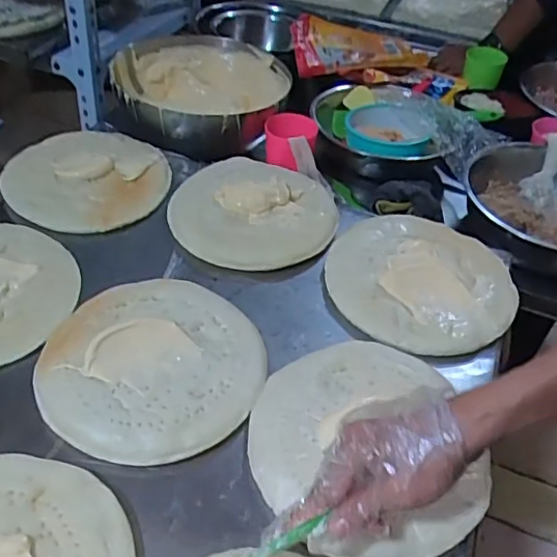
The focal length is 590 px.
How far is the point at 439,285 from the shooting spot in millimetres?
638

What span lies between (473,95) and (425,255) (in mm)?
518

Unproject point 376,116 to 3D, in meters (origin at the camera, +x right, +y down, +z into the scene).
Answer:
(0.158, -0.261, 0.947)

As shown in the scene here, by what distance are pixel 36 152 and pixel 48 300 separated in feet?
0.89

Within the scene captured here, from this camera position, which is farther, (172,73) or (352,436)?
(172,73)

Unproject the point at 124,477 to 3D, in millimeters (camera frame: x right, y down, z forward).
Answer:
(-122, 159, 468)

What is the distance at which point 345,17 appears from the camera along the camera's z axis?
54.47 inches

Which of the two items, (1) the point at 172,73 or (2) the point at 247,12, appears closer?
(1) the point at 172,73

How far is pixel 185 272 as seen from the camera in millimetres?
657

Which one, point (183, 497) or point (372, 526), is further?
point (183, 497)

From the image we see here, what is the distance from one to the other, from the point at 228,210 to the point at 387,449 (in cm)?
41.3

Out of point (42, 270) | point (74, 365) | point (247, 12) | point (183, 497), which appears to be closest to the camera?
point (183, 497)

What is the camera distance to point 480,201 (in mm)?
787

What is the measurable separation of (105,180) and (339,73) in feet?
1.77

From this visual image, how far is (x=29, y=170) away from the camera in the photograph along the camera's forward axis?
28.85 inches

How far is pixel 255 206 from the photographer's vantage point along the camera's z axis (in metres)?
0.71

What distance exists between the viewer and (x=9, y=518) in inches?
16.98

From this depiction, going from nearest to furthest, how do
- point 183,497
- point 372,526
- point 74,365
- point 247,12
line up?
point 372,526 → point 183,497 → point 74,365 → point 247,12

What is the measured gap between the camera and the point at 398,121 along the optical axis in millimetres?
953

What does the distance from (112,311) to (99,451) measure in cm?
15.1

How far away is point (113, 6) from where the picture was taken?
1140 mm

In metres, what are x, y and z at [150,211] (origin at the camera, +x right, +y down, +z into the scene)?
(-0.158, -0.084, 0.730)

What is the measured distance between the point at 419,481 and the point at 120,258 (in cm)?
43.7
